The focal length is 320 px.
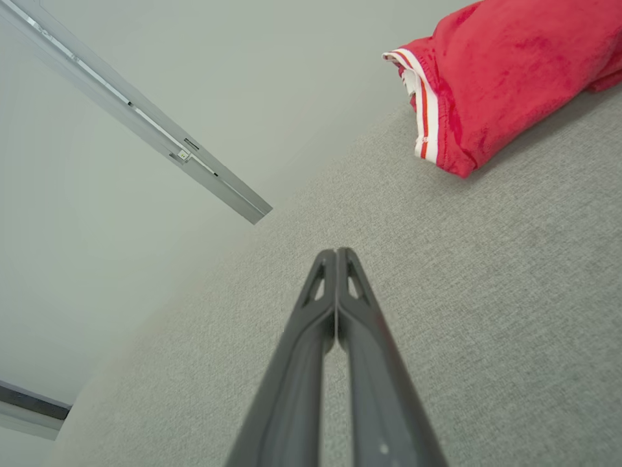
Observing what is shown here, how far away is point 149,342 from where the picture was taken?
480 mm

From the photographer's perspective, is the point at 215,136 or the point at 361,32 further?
the point at 215,136

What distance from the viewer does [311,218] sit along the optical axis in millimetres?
355

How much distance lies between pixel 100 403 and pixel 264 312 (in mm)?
361

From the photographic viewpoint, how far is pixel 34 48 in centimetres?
60.1

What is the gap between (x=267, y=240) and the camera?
0.404m

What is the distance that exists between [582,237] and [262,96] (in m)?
0.672

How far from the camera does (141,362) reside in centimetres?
45.0

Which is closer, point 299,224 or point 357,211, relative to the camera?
point 357,211

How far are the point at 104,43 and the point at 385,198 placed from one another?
0.663 m

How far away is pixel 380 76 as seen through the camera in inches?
28.04

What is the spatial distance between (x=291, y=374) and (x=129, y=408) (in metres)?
0.430

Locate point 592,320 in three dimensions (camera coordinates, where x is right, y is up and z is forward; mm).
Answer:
(127, -39, 136)

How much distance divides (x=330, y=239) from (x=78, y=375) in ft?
3.945

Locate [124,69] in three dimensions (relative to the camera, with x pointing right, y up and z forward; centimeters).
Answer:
(-37.3, 32.8, 64.4)

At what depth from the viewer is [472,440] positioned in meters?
0.143

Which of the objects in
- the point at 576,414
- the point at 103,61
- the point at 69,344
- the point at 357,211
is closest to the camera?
the point at 576,414

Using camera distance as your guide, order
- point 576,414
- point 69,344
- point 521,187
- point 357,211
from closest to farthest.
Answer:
point 576,414 < point 521,187 < point 357,211 < point 69,344

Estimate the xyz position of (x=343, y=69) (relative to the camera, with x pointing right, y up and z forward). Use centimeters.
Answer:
(7.1, 35.9, 69.5)

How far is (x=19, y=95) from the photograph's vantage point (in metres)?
0.637

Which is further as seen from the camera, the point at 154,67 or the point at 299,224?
the point at 154,67

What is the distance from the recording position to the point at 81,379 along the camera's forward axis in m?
1.088

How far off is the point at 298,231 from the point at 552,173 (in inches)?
9.38
